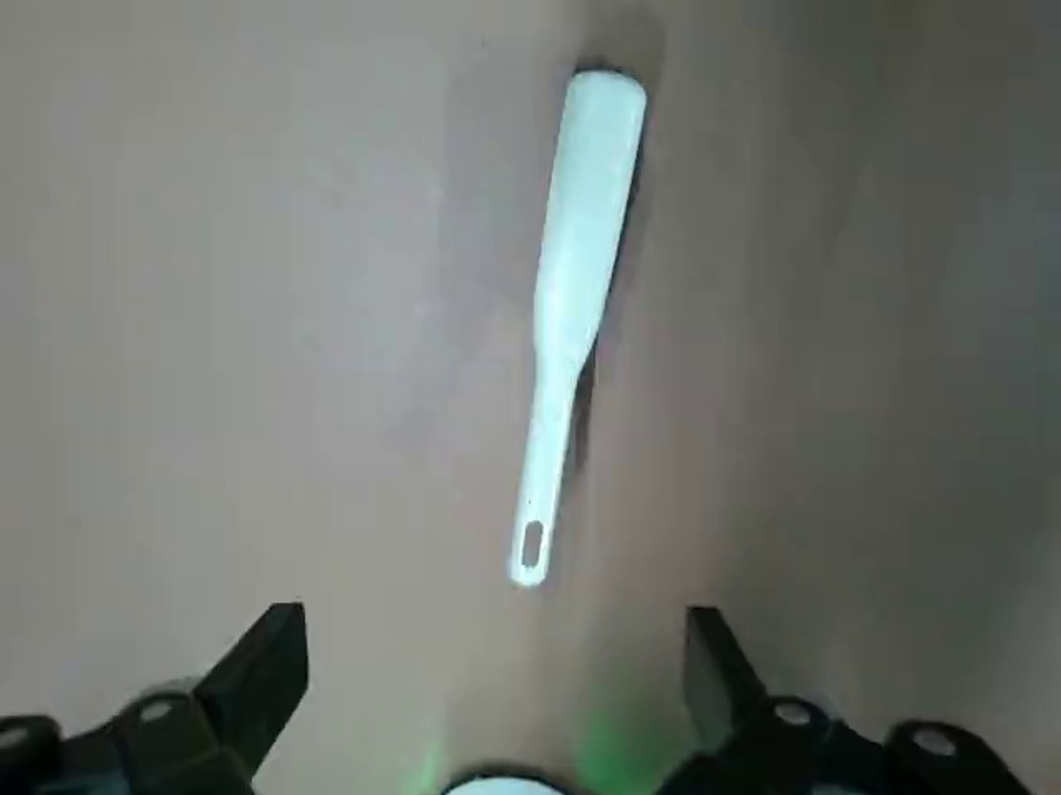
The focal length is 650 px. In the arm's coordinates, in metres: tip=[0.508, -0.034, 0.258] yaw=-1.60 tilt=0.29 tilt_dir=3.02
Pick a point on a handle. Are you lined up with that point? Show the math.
Handle: at (554, 398)
Going straight down, the gripper lands at: (536, 331)
Gap right in the picture ≈ 0.011 m
Gap up in the picture ≈ -0.038 m
Picture right, in the arm's axes = (cos(yaw), sin(yaw)) = (cos(-1.60), sin(-1.60)) = (-0.029, -1.000)
Picture up, in the arm's axes = (-sin(yaw), cos(yaw)) = (1.000, -0.029)
Move = gap right × picture right + gap up × picture up = 0.011 × (-0.029, -1.000) + (-0.038) × (1.000, -0.029) = (-0.038, -0.010) m
Target = tip + move = (0.508, -0.034) + (-0.038, -0.010) = (0.470, -0.044) m
Distance to move = √((-0.038)² + (-0.010)²) = 0.039 m
Lined up (within 0.02 m)? 0.039 ≥ 0.02, so no
